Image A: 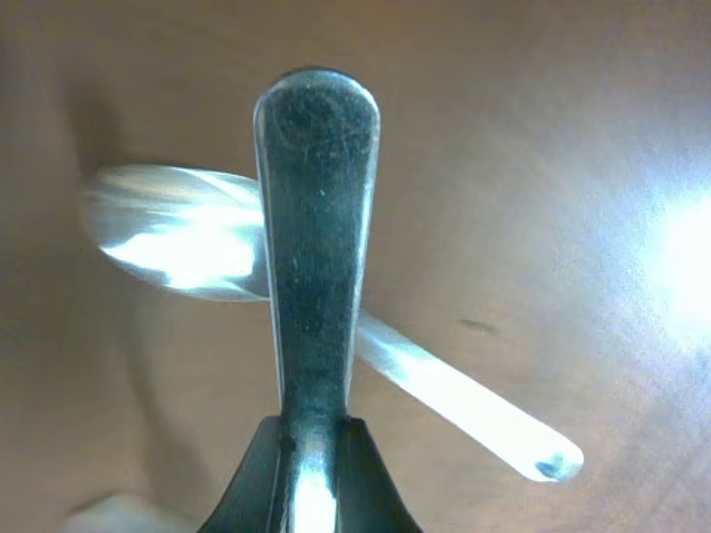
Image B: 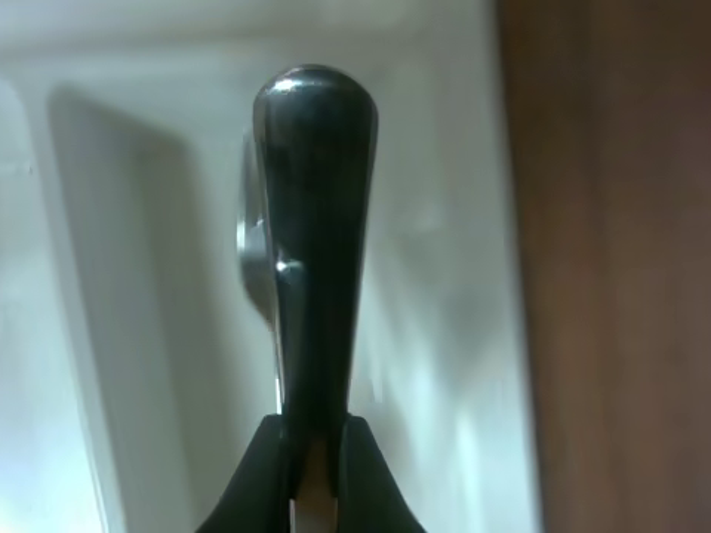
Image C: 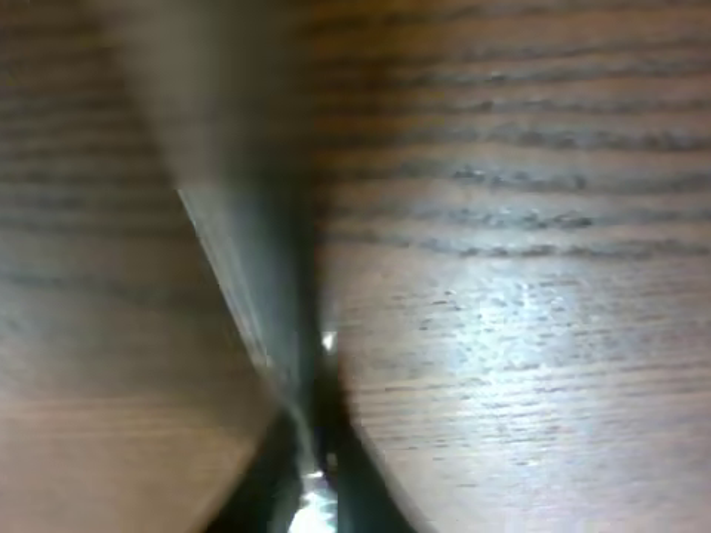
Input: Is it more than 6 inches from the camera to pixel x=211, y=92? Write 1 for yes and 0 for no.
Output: 0
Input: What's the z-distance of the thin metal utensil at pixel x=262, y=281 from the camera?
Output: Approx. 3.0 inches.
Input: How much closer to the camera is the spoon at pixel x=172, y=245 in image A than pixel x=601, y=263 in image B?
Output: 2.2 inches.
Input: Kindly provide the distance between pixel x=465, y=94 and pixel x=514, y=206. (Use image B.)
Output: Approx. 2.0 inches.
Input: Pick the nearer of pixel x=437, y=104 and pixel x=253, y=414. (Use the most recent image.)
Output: Pixel x=437, y=104.
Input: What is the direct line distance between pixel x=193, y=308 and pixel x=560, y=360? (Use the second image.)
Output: Approx. 6.1 inches.
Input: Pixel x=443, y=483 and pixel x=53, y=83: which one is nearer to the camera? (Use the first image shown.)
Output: Pixel x=53, y=83.
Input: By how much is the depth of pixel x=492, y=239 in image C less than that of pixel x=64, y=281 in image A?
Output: 3.7 inches.
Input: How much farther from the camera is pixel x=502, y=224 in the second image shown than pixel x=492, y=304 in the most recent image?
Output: 4.8 inches.
